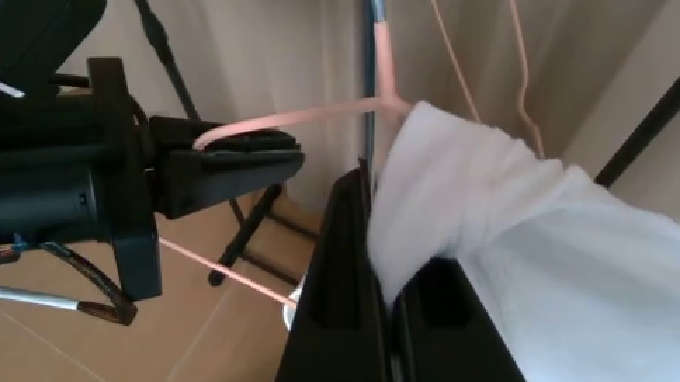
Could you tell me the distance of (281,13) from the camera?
2.751ft

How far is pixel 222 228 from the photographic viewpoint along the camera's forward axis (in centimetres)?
148.8

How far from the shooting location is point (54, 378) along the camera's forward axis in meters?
1.249

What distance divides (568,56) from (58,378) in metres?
1.468

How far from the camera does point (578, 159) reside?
78.4 cm

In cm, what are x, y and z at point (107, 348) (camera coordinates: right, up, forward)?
(-67.7, -46.2, 129.2)

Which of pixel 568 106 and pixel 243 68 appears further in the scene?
pixel 243 68

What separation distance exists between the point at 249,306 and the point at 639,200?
1.036 metres

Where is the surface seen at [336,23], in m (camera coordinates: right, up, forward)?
(-0.005, 0.286, 0.783)

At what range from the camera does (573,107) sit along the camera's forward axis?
2.353 ft

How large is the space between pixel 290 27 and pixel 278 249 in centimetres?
76.3

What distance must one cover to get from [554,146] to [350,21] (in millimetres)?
417

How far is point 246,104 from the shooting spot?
3.697ft

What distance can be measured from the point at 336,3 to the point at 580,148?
47.8 centimetres

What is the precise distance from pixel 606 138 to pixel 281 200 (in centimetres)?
102.0

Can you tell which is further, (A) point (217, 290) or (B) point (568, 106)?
(A) point (217, 290)

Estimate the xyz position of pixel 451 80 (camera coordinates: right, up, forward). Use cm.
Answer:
(20.0, 19.6, 81.5)

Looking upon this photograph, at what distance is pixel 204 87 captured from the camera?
114.1 cm

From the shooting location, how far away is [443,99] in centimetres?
85.5

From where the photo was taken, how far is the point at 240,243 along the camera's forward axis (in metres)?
1.426
